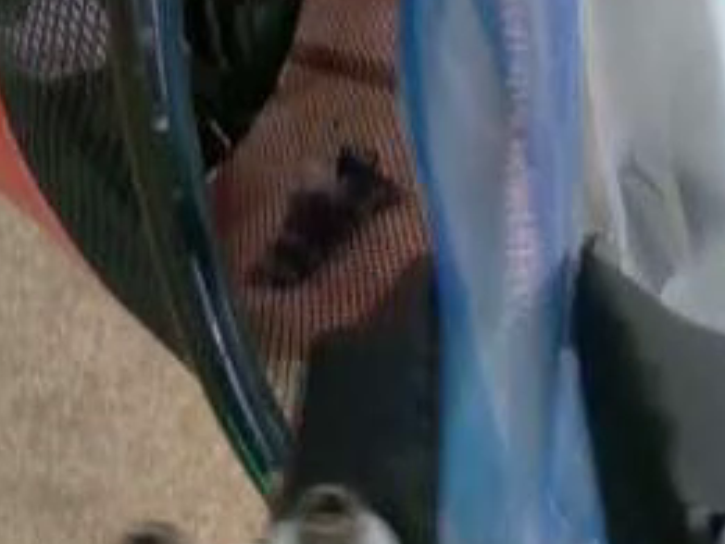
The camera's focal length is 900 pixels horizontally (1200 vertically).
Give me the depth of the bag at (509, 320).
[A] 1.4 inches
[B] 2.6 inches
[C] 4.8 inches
C
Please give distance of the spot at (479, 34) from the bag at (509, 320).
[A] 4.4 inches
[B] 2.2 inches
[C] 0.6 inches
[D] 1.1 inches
D
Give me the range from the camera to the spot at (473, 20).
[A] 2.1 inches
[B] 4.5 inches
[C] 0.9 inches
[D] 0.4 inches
B
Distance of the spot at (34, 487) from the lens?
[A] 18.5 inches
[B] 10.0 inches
A
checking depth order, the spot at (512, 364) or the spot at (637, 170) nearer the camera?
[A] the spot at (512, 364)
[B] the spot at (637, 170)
A
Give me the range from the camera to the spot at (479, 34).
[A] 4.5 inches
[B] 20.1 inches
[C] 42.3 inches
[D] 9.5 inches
A
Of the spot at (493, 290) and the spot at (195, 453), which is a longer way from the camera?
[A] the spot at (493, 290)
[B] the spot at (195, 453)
B
